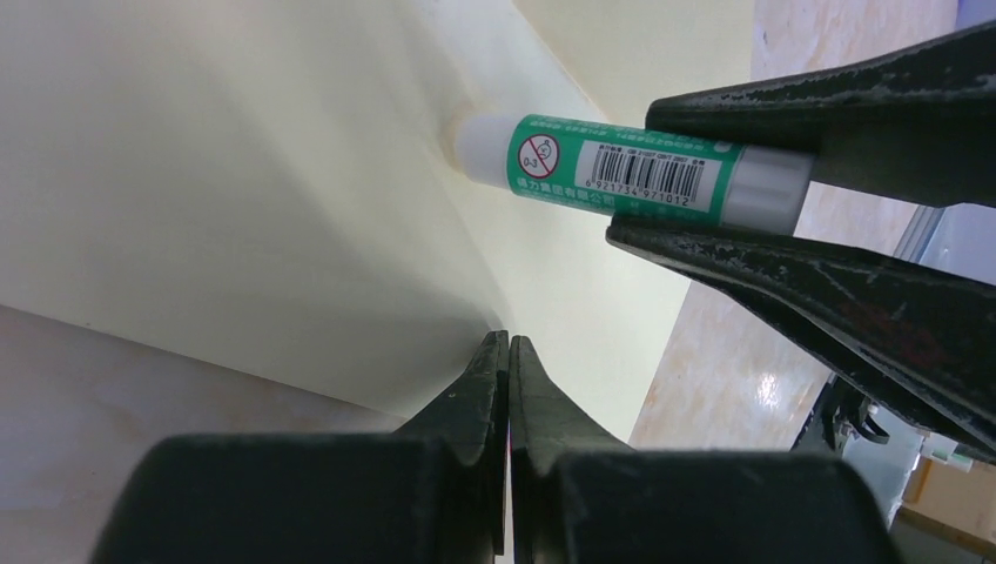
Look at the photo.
Question: Could a parallel gripper set to 4 centimetres close around the green glue stick? Yes or no?
Answer: Yes.

